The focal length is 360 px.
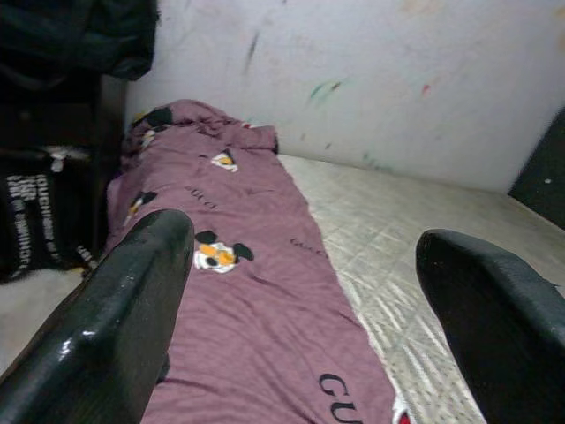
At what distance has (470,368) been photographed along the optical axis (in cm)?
7.7

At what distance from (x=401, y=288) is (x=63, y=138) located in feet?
3.189

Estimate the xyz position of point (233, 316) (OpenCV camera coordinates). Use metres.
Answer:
(-0.091, 0.185, 0.622)

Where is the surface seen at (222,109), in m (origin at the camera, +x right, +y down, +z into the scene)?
(-0.247, -0.393, 1.391)

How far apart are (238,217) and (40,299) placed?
67.1 cm

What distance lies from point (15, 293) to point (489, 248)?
130.4 centimetres

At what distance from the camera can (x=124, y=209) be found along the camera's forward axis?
40.32 inches

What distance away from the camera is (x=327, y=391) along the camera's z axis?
543 mm

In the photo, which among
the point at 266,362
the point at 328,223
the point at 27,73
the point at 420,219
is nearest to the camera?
the point at 266,362

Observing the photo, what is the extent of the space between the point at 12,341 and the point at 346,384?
0.881 meters

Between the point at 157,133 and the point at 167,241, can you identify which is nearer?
the point at 167,241

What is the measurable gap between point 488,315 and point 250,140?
51.30 inches

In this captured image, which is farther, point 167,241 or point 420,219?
point 420,219

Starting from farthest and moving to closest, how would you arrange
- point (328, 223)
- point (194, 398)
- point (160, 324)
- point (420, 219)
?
point (420, 219), point (328, 223), point (194, 398), point (160, 324)

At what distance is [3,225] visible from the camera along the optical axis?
39.63 inches

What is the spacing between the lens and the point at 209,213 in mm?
892

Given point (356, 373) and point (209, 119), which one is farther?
point (209, 119)

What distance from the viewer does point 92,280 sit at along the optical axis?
0.214 feet

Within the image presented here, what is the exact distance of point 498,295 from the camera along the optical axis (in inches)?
2.72

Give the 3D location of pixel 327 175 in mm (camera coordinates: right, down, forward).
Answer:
(169, -140, 1435)

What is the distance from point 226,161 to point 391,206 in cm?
62.5

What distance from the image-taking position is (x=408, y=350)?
701 mm

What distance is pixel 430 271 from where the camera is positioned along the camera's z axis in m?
0.096
